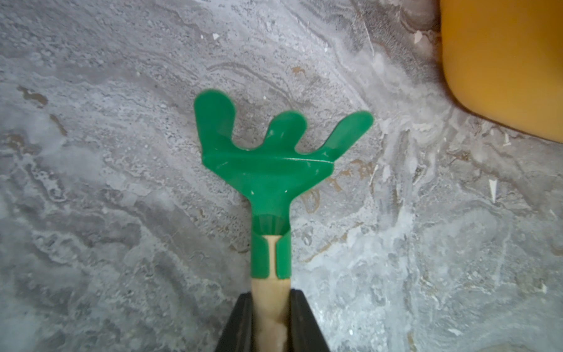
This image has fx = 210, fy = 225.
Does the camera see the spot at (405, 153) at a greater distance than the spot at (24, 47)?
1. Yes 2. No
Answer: 1
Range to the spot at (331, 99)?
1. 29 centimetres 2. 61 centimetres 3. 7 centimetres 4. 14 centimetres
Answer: 4
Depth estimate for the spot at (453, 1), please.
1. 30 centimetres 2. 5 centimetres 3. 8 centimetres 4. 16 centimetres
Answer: 4
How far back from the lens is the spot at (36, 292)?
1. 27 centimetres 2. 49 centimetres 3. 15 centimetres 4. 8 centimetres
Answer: 4
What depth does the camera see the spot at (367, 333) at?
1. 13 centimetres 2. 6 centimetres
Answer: 1
